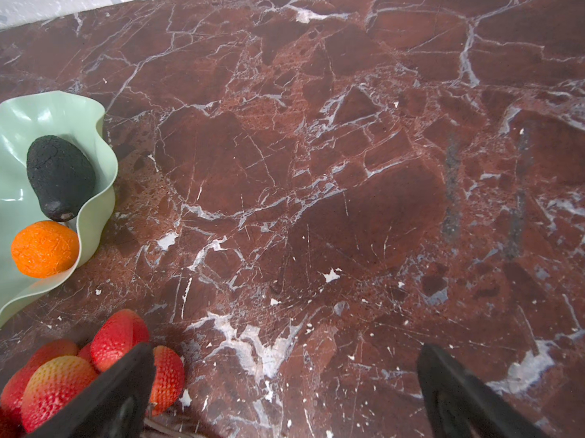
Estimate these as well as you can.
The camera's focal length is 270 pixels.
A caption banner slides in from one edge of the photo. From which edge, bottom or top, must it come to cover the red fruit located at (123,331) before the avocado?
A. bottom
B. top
A.
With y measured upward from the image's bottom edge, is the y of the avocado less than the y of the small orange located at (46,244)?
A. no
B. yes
A.
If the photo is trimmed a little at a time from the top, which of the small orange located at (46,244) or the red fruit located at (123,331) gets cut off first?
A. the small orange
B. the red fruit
A.
